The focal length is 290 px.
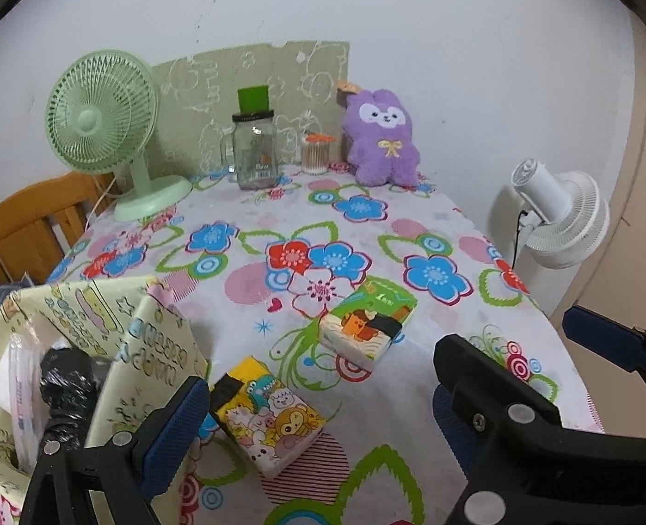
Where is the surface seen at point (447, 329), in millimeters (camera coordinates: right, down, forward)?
(115, 58, 239)

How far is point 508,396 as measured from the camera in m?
0.056

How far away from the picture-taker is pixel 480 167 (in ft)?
2.115

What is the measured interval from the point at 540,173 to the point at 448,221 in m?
0.340

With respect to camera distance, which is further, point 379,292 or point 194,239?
point 194,239

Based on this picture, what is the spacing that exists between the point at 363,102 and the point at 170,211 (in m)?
0.408

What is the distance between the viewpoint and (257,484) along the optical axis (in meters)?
0.136

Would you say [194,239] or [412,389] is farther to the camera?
[194,239]

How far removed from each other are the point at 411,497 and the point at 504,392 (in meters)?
0.131

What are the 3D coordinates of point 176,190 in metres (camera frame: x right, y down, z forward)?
(-0.275, -0.144, 0.481)

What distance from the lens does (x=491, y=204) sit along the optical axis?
0.715m

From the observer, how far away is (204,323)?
0.805 ft

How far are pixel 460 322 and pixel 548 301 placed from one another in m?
1.201

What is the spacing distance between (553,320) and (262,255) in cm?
137.7

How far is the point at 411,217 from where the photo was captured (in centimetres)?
40.7

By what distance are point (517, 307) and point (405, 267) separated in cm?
13.9

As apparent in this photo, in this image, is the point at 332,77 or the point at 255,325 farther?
the point at 332,77

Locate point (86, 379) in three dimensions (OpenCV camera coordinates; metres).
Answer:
(-0.164, 0.073, 0.132)

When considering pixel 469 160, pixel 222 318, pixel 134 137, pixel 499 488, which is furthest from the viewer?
pixel 469 160

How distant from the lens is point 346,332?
0.213 m

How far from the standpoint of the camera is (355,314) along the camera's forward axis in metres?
0.225

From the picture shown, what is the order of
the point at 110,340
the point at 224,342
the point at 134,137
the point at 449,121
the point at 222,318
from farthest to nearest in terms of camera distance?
the point at 449,121, the point at 134,137, the point at 222,318, the point at 224,342, the point at 110,340

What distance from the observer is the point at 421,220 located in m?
0.401
